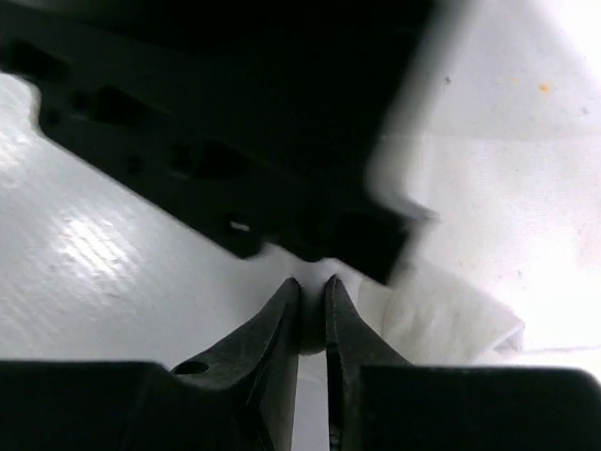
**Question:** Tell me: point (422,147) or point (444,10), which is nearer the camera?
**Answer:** point (444,10)

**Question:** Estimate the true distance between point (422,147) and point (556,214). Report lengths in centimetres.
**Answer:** 7

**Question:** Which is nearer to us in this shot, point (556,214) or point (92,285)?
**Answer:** point (92,285)

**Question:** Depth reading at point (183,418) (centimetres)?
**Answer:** 3

